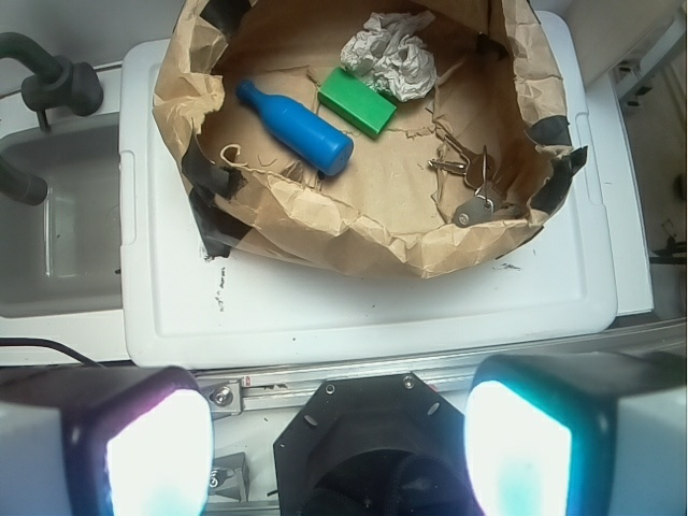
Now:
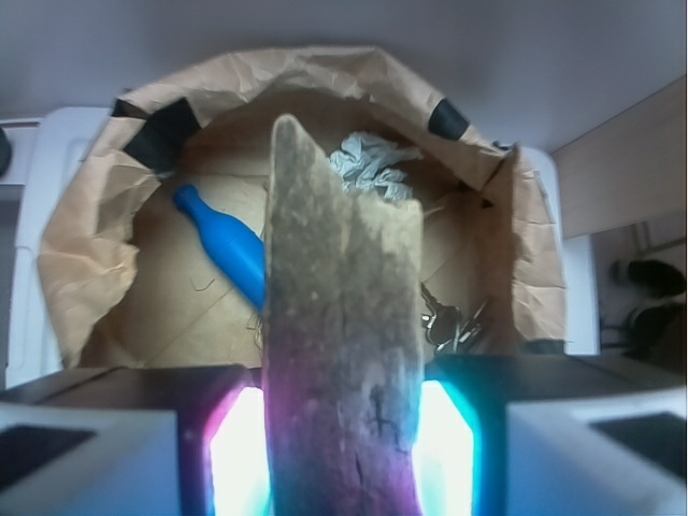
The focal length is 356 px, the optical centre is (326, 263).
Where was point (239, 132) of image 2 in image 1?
[280, 34]
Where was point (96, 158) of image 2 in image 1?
[183, 21]
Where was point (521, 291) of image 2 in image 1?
[523, 86]
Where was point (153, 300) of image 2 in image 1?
hidden
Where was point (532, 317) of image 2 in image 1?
[535, 104]
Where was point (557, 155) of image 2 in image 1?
[568, 14]
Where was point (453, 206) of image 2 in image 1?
[474, 68]
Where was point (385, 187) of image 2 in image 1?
[406, 50]
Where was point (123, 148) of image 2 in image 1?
[200, 14]
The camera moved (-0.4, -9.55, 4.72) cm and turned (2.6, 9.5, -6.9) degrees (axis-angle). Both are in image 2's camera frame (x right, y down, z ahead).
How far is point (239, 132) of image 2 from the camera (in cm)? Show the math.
In image 1: (280, 34)
Lens distortion: too large to triangulate
Depth ≈ 24.3 cm
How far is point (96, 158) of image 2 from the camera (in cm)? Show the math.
In image 1: (183, 21)
Lens distortion: too large to triangulate
Depth ≈ 13.4 cm
